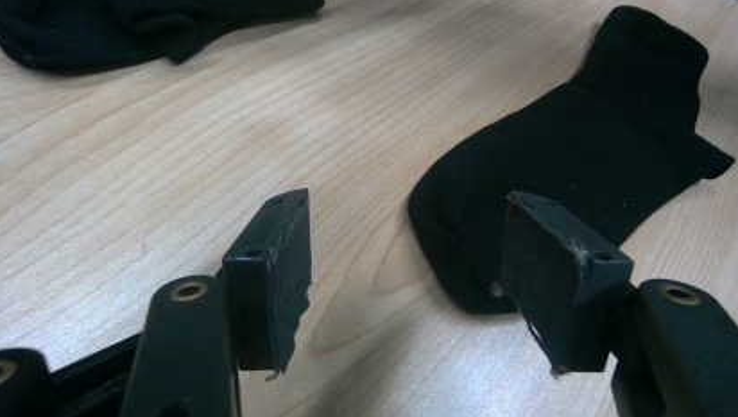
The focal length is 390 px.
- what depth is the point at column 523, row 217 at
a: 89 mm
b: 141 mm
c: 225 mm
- a
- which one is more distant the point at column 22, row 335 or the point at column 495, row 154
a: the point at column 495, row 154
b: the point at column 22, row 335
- a
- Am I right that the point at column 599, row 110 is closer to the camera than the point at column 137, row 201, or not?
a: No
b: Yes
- a
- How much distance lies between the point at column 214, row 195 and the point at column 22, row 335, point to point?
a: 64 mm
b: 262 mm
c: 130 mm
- a
